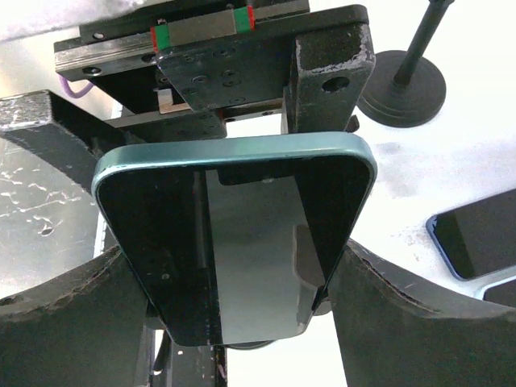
In image terms, is the black stand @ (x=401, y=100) left of the end effector?
No
Is the teal phone @ (x=230, y=211) less than 120 millimeters from where the fingers end?
Yes
